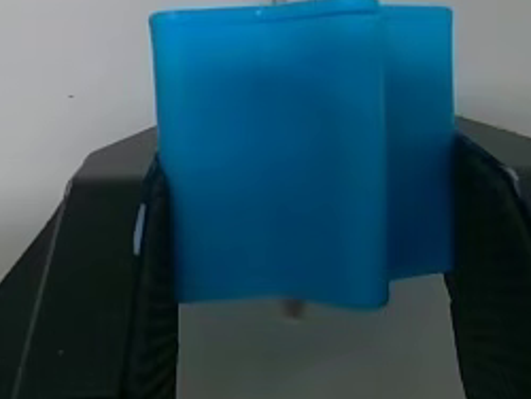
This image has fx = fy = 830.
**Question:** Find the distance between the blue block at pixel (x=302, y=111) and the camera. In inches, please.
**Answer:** 3.2 in

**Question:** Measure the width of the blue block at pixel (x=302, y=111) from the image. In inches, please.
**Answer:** 1.2 in

